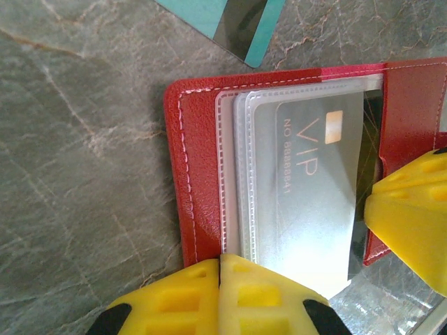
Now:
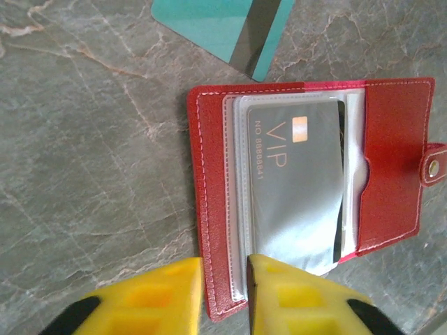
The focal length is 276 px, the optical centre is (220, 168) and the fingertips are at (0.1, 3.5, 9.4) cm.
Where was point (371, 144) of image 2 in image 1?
[387, 141]
